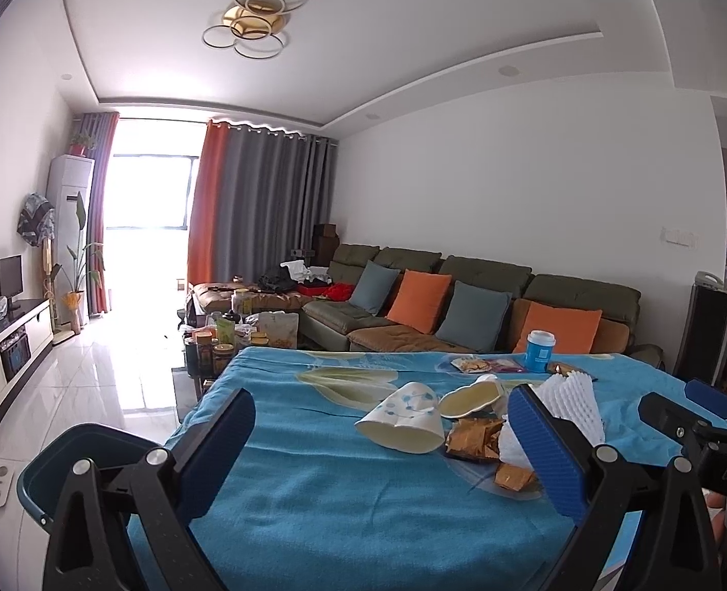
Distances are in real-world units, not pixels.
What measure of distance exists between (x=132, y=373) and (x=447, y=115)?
3.38 meters

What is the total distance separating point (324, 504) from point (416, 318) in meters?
1.93

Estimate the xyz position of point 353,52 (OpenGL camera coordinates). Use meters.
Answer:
(-0.109, 1.946, -1.965)

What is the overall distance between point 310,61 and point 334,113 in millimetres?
1222

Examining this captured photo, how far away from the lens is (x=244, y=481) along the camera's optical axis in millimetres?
211

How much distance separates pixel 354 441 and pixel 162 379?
2053 mm

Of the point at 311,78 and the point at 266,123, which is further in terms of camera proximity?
the point at 266,123

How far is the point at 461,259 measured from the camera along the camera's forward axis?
7.242 feet

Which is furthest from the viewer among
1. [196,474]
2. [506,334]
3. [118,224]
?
[118,224]

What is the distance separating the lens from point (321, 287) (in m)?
2.98

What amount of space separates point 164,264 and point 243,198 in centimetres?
127.5

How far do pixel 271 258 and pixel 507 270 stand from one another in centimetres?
293.3

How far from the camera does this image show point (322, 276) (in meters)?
3.31

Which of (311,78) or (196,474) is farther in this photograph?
(311,78)

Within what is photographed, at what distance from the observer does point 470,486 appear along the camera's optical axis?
0.23m

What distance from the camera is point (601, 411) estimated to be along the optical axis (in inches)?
13.82

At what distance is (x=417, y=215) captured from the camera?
2850 millimetres

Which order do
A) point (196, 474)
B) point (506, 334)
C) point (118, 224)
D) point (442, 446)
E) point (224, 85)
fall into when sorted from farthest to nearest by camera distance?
point (118, 224) → point (224, 85) → point (506, 334) → point (442, 446) → point (196, 474)

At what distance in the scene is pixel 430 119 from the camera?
271.4cm

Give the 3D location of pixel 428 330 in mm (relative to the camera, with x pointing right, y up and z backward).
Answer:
(418, -226, -1977)

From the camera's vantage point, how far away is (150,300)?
3.23 meters

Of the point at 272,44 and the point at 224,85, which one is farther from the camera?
the point at 224,85

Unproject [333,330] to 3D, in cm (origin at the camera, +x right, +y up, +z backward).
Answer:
(-20.1, -23.7, -211.0)
